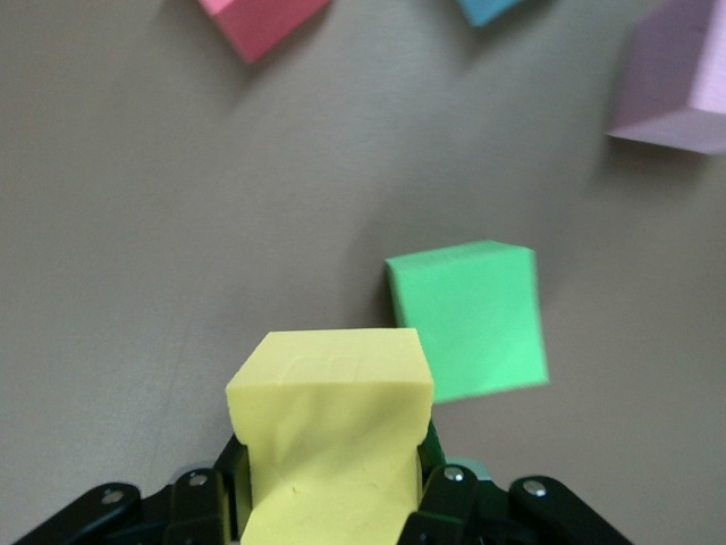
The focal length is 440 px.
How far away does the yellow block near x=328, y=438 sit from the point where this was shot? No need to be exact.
approximately 13 centimeters
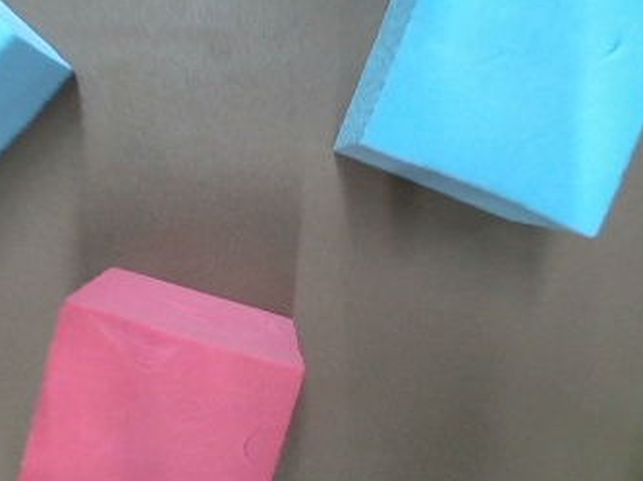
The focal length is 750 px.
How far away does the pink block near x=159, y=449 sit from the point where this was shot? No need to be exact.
approximately 18 centimeters
